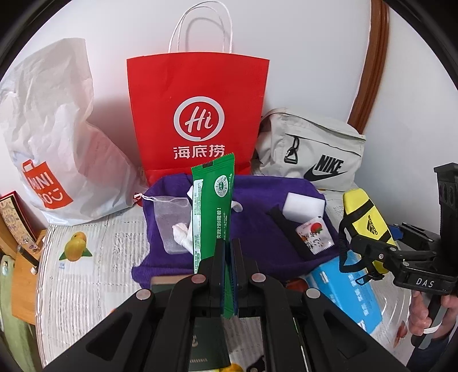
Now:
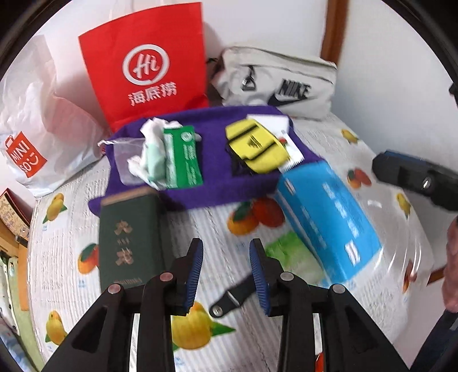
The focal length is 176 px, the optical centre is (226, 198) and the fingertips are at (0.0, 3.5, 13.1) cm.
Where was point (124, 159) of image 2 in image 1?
[168, 224]
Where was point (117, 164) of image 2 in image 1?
[159, 227]
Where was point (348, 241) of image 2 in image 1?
[360, 320]
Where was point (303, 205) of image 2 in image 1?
[333, 292]
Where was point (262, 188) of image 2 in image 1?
[298, 271]
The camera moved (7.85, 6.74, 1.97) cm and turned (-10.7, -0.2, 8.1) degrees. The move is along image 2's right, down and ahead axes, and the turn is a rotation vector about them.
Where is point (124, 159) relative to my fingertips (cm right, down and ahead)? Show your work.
In image 1: (168, 224)
Lens distortion: too large to triangulate
Depth by eye ≈ 25.3 cm
Right of the camera ≈ -16.9 cm
Down from the camera ≈ -6.6 cm
From the fingertips = (right, down, depth) − fingertips = (-16.9, -6.6, 25.3) − (0.0, 3.5, 13.1) = (-16.9, -10.1, 12.2) cm
Between the fingers? no
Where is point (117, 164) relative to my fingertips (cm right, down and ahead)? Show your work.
In image 1: (159, 227)
Lens distortion: too large to triangulate
Depth by eye ≈ 24.4 cm
Right of the camera ≈ -17.7 cm
Down from the camera ≈ -5.7 cm
From the fingertips = (right, down, depth) − fingertips = (-17.7, -5.7, 24.4) − (0.0, 3.5, 13.1) = (-17.7, -9.2, 11.3) cm
Between the fingers? no
